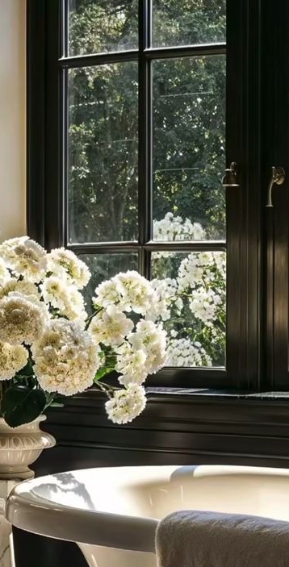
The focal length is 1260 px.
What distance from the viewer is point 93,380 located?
3.17 meters

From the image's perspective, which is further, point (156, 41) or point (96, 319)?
point (156, 41)

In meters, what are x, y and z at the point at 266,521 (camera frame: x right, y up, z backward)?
(0.24, -0.46, -2.46)

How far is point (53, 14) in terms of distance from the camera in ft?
13.6

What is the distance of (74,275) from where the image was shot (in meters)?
3.40

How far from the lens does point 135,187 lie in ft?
13.0

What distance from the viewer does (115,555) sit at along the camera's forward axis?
107 inches

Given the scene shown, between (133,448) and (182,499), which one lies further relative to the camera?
(133,448)

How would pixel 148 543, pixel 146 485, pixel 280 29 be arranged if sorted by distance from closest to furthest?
pixel 148 543, pixel 146 485, pixel 280 29

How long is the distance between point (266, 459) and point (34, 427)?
65 cm

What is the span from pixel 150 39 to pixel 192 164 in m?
0.42

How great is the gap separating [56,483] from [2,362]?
36cm

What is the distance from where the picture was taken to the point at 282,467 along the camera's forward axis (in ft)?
11.5

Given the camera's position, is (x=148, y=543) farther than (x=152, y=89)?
No

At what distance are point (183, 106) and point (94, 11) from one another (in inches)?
18.5

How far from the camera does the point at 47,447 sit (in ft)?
11.4

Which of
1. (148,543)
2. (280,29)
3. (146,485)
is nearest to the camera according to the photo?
(148,543)

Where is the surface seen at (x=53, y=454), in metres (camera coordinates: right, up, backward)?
(-0.28, -0.53, -3.92)

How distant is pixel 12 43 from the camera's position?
4092 millimetres

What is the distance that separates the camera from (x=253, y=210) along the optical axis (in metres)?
3.71

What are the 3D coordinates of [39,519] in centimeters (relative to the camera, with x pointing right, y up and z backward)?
(-23, -51, -272)

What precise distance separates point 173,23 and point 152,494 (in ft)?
5.03
